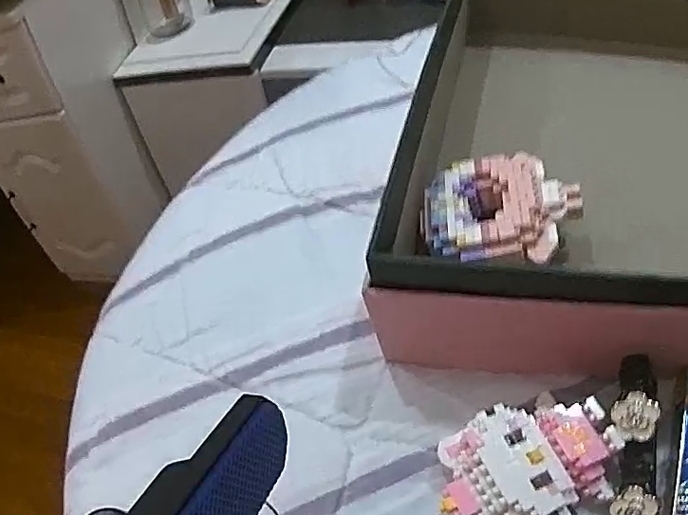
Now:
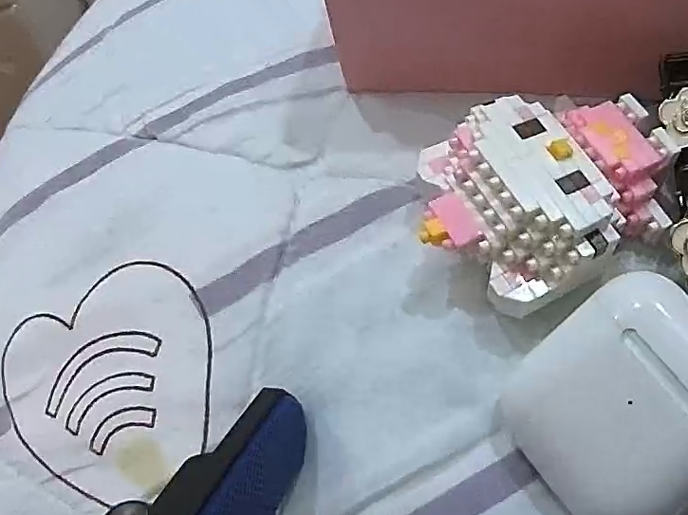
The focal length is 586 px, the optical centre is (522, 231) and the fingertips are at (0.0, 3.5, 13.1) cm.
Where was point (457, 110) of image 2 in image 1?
[468, 393]
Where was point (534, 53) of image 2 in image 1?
[528, 351]
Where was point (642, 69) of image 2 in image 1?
[610, 359]
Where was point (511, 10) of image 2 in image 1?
[510, 330]
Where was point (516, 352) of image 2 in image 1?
out of view
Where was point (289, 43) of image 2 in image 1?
[338, 311]
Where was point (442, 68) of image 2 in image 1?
[457, 356]
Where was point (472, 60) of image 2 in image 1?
[480, 353]
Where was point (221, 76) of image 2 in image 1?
[286, 336]
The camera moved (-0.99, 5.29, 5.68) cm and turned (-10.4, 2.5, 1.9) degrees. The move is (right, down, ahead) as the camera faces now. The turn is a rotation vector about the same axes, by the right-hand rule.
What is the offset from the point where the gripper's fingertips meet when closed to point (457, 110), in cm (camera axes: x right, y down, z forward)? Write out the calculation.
In image 1: (468, 393)
Lens distortion: small
Corrected for the turn = (468, 393) rotated by (10.4, -2.5, -1.9) degrees = (448, 285)
Shift in y = 285 - 110 = 175 px
Pixels from centre = 285 - 231 = 54 px
Depth = (focal length · move down - pixels from centre · move ahead) / shift = (586 · 5.29 - 54 · 5.68) / 175 = (3099.94 - 306.72) / 175 = 2793.22 / 175 = 16.0 cm
Right of the camera = (x - centre x) · depth / focal length = (457 - 522) · 16.0 / 586 = -1.8 cm
Down from the camera = (y - centre y) · depth / focal length = (110 - 231) · 16.0 / 586 = -3.3 cm
From the fingertips = (right, down, depth) - fingertips = (-1.8, -3.3, 16.0) - (0.0, 3.5, 13.1) = (-1.8, -6.8, 2.9) cm
Between the fingers? no
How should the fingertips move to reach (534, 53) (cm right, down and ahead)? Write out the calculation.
In image 1: (528, 351)
Lens distortion: small
Corrected for the turn = (528, 351) rotated by (10.4, -2.5, -1.9) degrees = (505, 243)
Shift in y = 243 - 53 = 190 px
Pixels from centre = 243 - 231 = 12 px
Depth = (focal length · move down - pixels from centre · move ahead) / shift = (586 · 5.29 - 12 · 5.68) / 190 = (3099.94 - 68.16) / 190 = 3031.78 / 190 = 16.0 cm
Right of the camera ≈ 0.3 cm
Down from the camera ≈ -5.0 cm
From the fingertips = (right, down, depth) - fingertips = (0.3, -5.0, 16.0) - (0.0, 3.5, 13.1) = (0.3, -8.5, 2.9) cm
Between the fingers? no
